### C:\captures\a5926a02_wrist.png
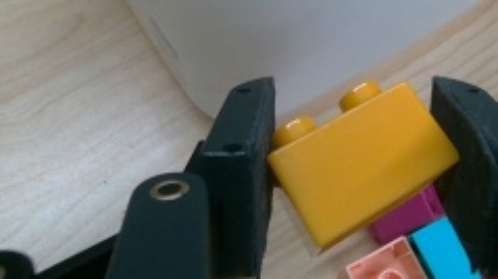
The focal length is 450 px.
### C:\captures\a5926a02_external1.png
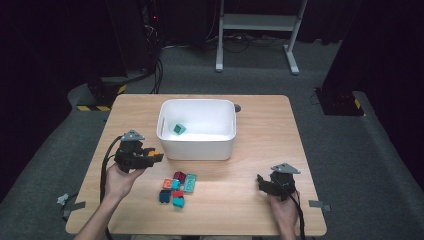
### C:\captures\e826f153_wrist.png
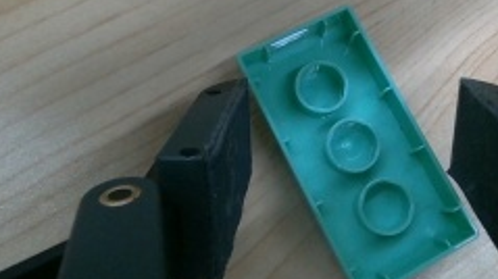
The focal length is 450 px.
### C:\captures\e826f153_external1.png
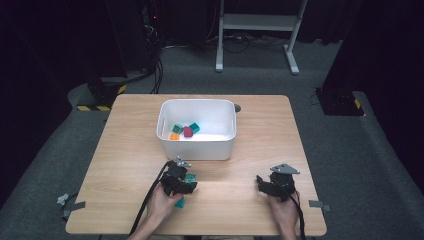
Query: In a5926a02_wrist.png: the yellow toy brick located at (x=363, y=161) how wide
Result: I'd put it at 2.0 cm.
